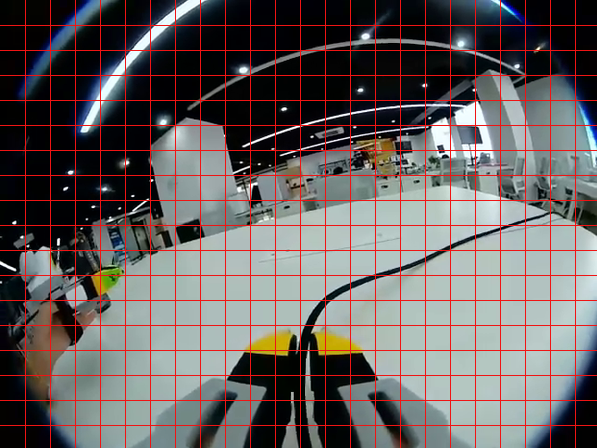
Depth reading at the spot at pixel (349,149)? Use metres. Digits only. 5.25
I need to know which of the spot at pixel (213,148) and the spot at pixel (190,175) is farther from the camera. spot at pixel (213,148)
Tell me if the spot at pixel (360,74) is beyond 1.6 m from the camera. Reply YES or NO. YES
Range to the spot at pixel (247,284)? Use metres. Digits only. 0.33
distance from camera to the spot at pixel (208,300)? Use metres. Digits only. 0.30
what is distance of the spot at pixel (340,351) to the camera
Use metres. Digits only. 0.08
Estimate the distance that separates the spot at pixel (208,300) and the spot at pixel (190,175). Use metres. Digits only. 2.82
